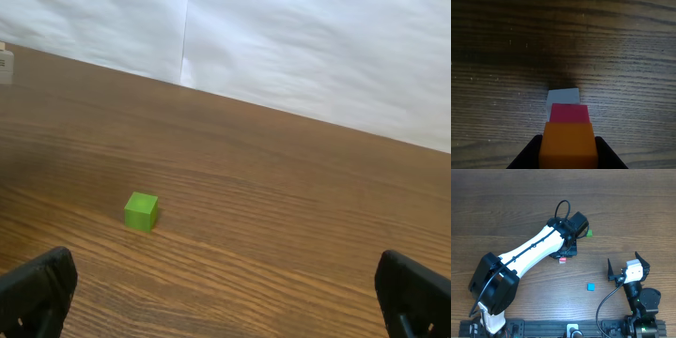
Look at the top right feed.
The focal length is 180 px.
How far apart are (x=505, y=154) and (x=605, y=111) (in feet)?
0.36

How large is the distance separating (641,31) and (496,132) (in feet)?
0.51

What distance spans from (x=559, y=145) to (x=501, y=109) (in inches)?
3.93

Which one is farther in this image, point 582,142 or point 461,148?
point 461,148

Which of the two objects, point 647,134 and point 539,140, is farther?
point 647,134

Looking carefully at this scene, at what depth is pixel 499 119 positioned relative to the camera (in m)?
0.17

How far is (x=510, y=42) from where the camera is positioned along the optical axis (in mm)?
143

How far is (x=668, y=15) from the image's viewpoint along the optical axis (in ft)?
0.44

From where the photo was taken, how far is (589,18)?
135mm

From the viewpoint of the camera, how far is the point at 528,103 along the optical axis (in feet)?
0.54

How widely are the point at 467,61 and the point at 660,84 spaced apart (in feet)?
0.53

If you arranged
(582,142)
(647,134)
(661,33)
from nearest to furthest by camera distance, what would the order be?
(582,142) → (661,33) → (647,134)

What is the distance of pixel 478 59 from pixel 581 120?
9.7 centimetres

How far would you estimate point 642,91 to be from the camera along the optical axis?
15.7 centimetres

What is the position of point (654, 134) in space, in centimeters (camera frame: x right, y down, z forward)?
(8.7, 4.8, 17.4)

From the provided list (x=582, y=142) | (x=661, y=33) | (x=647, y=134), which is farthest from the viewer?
(x=647, y=134)

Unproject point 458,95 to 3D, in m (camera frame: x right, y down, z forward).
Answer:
(-0.092, 0.010, 0.161)

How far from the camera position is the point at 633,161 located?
186mm

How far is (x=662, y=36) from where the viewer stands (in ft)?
0.46

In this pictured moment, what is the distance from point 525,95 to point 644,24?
0.11 meters

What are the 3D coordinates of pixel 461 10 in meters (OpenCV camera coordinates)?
(-0.076, -0.055, 0.135)

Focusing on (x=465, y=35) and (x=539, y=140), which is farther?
(x=465, y=35)

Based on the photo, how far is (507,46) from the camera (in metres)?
0.14
